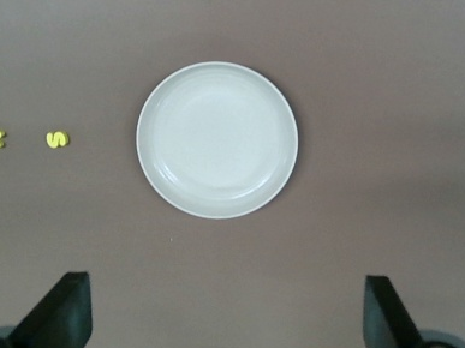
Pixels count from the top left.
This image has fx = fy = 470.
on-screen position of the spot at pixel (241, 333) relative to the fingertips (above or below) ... Below.
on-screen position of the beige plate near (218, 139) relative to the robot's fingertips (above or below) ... Above.
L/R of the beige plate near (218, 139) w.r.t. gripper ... Left.
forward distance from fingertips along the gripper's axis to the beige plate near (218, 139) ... 16.9in.
